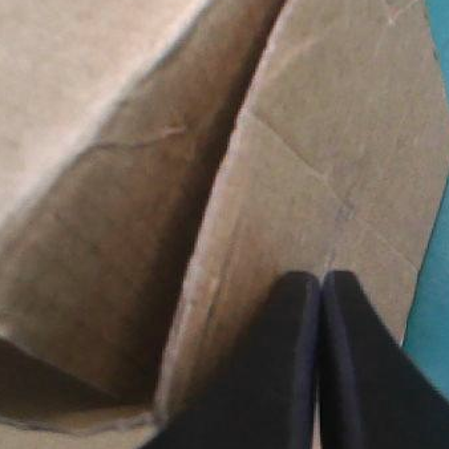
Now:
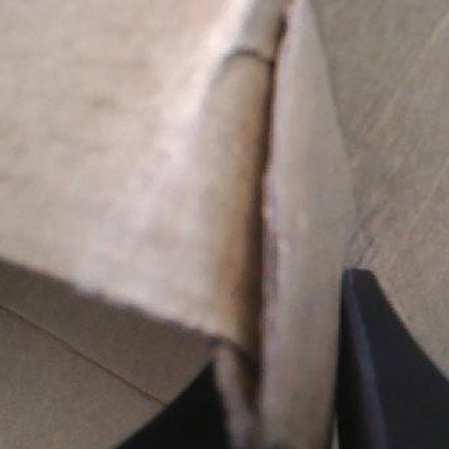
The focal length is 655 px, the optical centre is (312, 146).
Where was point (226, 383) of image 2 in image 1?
on the gripper
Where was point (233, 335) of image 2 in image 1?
moved
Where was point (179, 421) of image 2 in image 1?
on the gripper
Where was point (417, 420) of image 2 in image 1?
on the gripper
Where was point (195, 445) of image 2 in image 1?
on the gripper
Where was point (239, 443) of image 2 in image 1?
on the gripper
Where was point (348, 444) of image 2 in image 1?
on the gripper
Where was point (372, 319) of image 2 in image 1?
on the gripper
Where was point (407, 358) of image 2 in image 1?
on the gripper
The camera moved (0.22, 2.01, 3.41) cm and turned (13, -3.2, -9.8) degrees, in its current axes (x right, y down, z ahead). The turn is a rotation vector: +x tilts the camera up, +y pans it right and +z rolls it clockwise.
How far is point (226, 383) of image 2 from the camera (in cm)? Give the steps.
In image 1: it moves with the camera, so can't triangulate
Estimated depth ≈ 7.5 cm
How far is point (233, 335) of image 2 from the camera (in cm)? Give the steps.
In image 1: it moved, so can't triangulate
Estimated depth ≈ 7.4 cm
